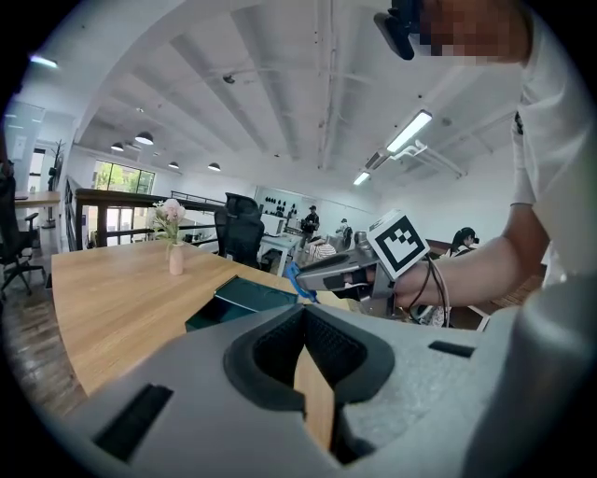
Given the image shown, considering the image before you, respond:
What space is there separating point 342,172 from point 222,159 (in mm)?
5152

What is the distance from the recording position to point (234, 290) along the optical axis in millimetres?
407

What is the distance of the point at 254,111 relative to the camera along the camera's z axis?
3.08m

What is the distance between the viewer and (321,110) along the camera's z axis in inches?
100.24

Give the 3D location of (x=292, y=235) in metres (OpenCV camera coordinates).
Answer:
(-0.127, -0.018, 2.420)

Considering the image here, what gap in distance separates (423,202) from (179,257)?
4.57 meters

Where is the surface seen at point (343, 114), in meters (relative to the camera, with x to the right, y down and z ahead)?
(0.946, -2.642, 2.403)

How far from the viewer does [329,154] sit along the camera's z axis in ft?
14.03

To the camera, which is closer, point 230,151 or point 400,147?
point 400,147

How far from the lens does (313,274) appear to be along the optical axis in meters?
0.20

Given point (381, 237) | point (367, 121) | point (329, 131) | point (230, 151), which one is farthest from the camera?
point (230, 151)

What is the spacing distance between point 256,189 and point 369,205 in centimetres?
453.4

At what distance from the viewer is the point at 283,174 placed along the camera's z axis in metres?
5.23

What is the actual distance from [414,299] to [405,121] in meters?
3.40

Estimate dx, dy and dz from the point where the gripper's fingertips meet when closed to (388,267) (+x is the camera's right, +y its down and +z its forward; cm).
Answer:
(9.9, -1.6, 4.3)

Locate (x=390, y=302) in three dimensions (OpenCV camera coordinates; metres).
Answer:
(0.134, 0.097, 0.177)

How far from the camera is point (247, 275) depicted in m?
0.67

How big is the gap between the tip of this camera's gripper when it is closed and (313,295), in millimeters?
106

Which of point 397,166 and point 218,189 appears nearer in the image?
point 397,166

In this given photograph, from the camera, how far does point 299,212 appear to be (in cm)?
529.5

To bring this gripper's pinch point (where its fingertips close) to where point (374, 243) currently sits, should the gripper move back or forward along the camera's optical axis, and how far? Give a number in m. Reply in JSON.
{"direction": "forward", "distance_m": 0.048}

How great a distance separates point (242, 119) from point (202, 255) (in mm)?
4806

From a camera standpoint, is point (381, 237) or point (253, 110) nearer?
point (381, 237)

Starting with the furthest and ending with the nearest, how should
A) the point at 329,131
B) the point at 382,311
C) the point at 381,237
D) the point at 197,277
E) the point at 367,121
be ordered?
the point at 329,131 → the point at 367,121 → the point at 197,277 → the point at 382,311 → the point at 381,237

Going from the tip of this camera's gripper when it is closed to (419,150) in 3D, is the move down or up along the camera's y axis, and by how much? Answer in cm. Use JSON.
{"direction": "up", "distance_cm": 151.1}

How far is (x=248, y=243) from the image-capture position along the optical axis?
3.661 feet

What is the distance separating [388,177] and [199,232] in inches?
354.25
